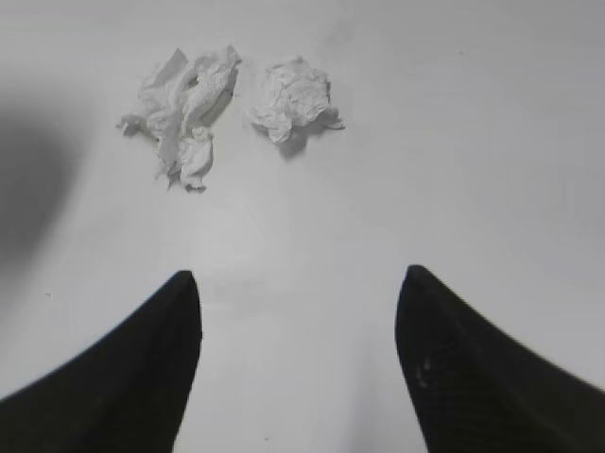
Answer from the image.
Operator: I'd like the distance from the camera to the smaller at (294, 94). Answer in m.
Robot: Its depth is about 0.331 m.
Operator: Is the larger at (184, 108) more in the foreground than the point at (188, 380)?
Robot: No
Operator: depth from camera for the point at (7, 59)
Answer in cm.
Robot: 39.0 cm, roughly.
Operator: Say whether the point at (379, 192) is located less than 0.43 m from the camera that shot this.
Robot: Yes
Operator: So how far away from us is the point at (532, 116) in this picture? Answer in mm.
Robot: 342 mm from the camera.
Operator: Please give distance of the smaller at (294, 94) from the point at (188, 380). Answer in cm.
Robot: Around 25.4 cm, point to point.
